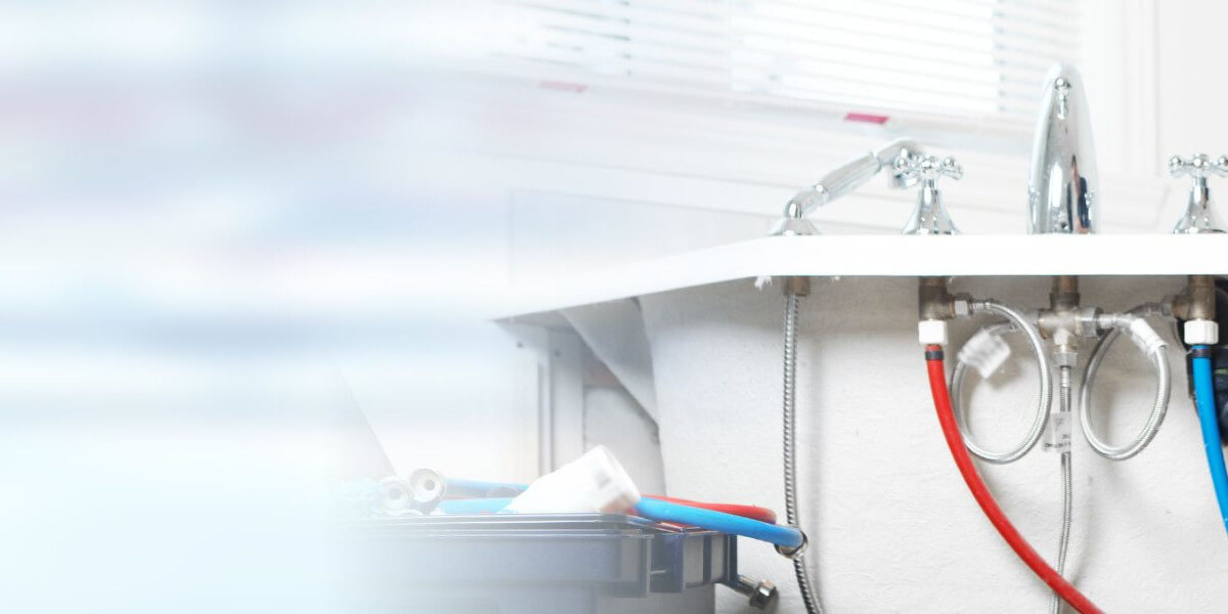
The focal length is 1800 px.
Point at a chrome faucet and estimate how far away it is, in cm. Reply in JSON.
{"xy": [1062, 160], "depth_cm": 177.9}
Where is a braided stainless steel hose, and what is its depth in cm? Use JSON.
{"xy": [1040, 389], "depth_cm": 149.3}
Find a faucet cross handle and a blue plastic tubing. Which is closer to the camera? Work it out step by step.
Faucet cross handle: at (928, 192), depth ~ 175.2 cm
Blue plastic tubing: at (663, 516), depth ~ 137.7 cm
Depths: 137.7 < 175.2
Closer: blue plastic tubing
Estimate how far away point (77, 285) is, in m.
0.718
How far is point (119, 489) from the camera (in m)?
0.743
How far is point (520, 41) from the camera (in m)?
2.168
